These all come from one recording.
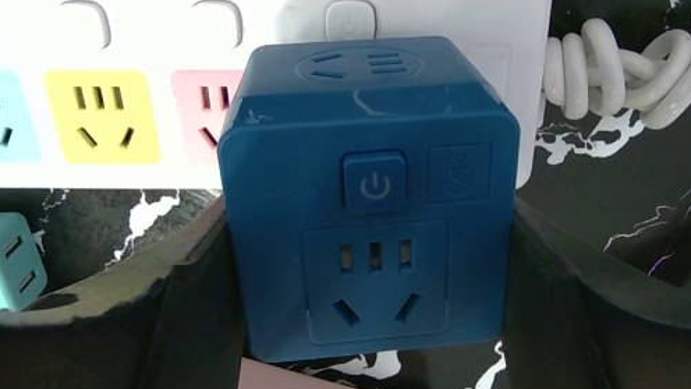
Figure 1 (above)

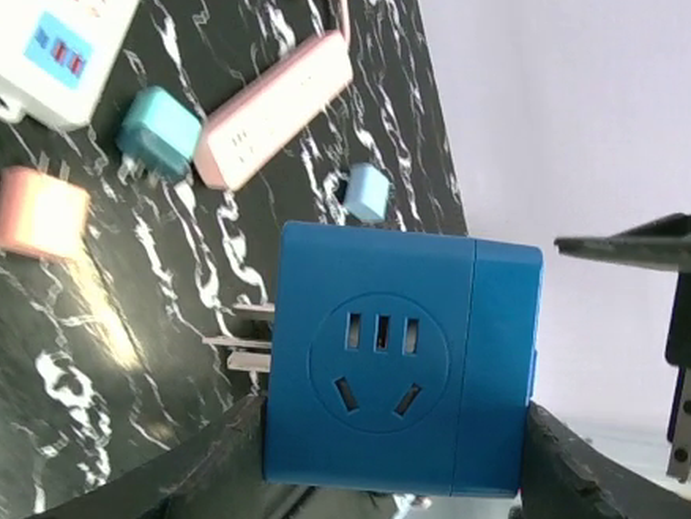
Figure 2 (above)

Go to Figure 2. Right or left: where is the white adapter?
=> left
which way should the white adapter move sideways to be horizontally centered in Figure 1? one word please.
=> right
